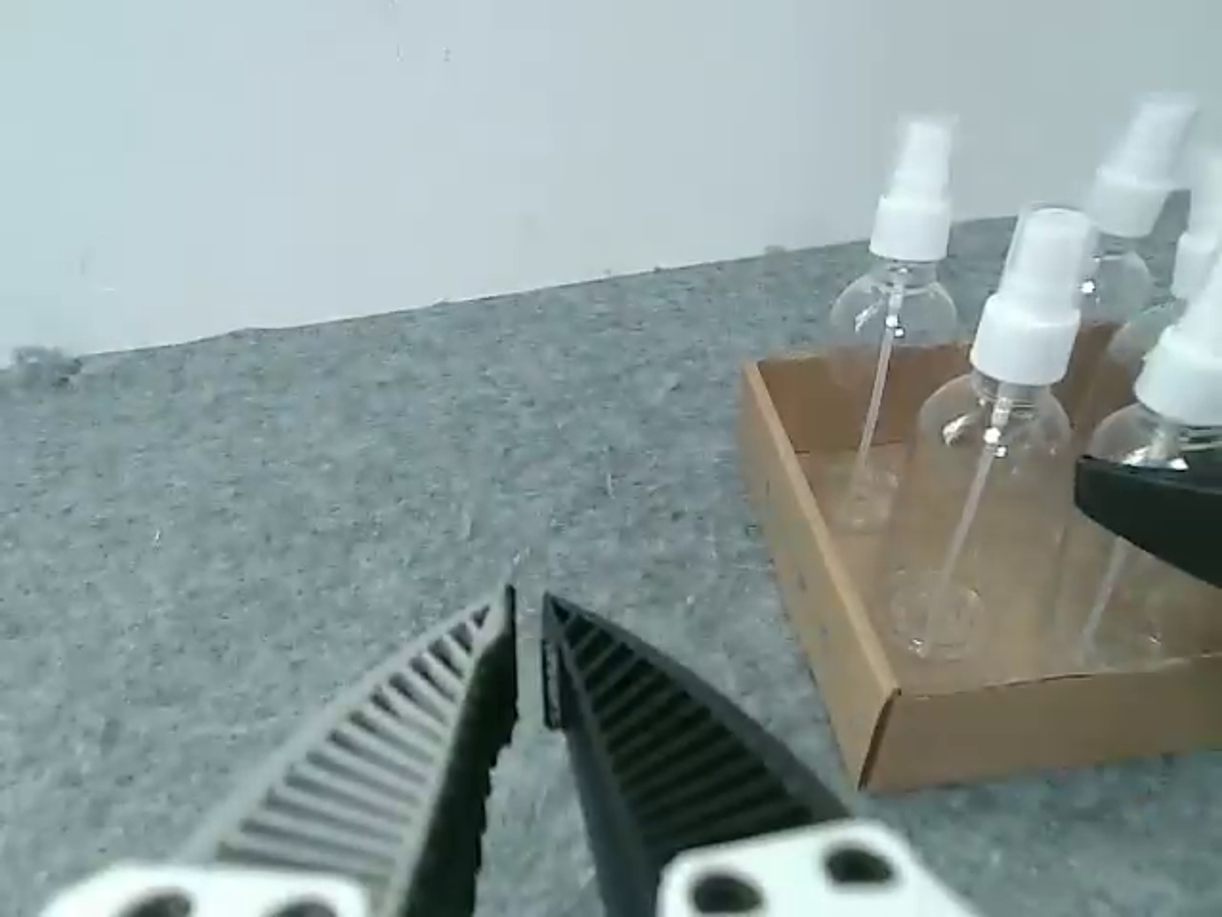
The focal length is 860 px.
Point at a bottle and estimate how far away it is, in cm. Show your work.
Pixel: (898, 306)
Opposite edges: (831, 324), (957, 324)
Span in the image = 957 - 831 = 126 px
True span: about 4.4 cm
Distance from the camera = focal length * true span / span in the image = 860 * 4.4 / 126 = 30.0 cm
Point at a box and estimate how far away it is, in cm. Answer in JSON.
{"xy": [913, 726], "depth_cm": 24.3}
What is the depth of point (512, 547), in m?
0.355
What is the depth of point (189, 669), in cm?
31.7
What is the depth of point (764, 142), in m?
0.537
